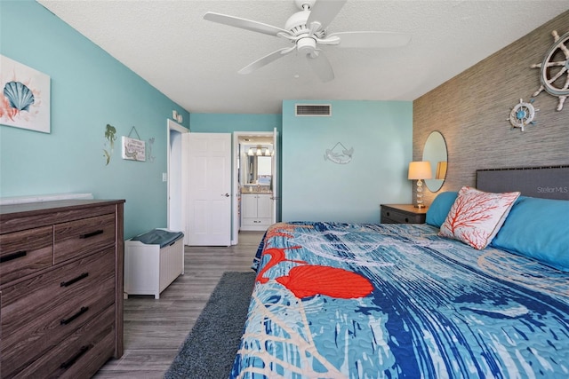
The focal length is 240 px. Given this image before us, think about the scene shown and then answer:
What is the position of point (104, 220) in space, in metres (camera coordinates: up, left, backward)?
(-0.19, 1.11, -1.46)

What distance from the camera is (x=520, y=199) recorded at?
166 cm

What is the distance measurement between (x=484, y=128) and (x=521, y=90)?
0.43m

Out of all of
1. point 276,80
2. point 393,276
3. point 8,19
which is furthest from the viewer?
point 276,80

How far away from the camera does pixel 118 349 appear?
160cm

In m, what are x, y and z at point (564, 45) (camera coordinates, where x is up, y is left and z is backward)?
(1.05, -2.03, -1.71)

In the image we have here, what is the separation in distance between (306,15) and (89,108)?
1.98 metres

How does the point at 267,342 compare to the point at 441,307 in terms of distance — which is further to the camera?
the point at 441,307

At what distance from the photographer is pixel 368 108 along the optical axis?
3709 millimetres

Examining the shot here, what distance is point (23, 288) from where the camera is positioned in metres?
1.03

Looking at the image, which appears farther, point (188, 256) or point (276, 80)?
point (188, 256)

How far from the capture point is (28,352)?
41.5 inches

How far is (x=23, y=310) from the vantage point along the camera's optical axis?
103cm

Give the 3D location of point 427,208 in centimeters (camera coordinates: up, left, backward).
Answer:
(-25, -192, -317)

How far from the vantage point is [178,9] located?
1677 mm

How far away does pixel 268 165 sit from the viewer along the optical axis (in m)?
6.67

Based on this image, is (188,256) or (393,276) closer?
(393,276)

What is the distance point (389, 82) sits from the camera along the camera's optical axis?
9.71 feet

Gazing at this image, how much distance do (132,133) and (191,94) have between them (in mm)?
1107

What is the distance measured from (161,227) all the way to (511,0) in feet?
13.9

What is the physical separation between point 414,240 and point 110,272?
2126 mm

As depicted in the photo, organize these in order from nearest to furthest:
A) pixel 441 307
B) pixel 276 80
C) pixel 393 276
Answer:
pixel 441 307, pixel 393 276, pixel 276 80

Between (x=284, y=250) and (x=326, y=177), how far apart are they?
241 cm
